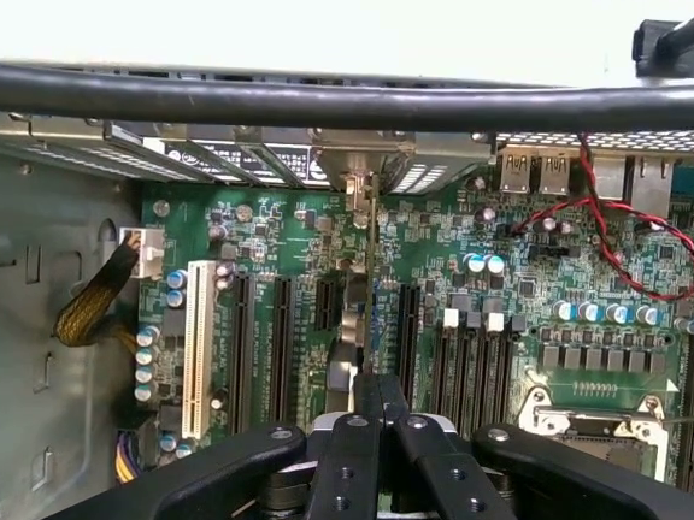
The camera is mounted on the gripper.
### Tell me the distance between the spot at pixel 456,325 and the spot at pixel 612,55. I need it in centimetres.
About 14.9 cm.

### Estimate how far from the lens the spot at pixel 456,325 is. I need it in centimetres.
Its depth is about 21.6 cm.

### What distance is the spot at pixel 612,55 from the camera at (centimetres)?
Maybe 8.1 cm.

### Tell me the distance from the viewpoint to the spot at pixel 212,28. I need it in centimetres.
The depth is 8.0 cm.

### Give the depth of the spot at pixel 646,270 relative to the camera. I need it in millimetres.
232 mm from the camera.

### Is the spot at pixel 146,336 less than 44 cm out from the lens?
Yes

